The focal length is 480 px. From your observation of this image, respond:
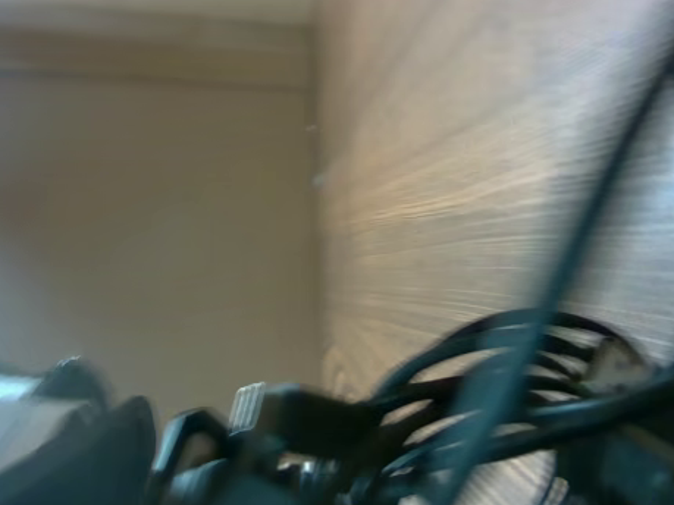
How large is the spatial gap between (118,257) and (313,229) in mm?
329

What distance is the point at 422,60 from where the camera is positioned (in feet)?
1.147

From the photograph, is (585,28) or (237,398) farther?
(237,398)

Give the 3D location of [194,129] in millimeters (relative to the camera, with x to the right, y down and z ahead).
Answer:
(-240, -209, 822)

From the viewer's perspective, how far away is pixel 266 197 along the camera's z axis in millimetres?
843

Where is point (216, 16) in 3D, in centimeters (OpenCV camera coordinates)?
(-20.3, -40.1, 81.3)

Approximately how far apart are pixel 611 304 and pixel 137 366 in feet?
2.614

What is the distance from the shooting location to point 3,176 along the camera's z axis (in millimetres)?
791

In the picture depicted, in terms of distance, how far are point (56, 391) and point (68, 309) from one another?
77.7cm

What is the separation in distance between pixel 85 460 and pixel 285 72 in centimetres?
84.5

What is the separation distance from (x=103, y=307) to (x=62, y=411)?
768 mm

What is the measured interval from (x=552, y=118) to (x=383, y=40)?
0.874 ft

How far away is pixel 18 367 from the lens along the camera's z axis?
803 mm

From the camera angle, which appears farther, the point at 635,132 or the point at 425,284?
the point at 425,284

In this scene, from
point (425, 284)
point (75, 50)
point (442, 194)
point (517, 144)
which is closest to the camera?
point (517, 144)

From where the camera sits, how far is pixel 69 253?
804mm

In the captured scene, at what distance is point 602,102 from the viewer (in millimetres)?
178

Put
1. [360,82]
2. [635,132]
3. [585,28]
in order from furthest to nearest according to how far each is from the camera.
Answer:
[360,82] → [585,28] → [635,132]

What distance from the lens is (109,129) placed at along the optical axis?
31.65 inches

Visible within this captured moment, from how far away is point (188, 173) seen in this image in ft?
2.698

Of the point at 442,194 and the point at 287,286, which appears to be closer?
the point at 442,194

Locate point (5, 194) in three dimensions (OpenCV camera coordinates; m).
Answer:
(-0.532, -0.094, 0.792)

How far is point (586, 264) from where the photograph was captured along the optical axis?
191 millimetres
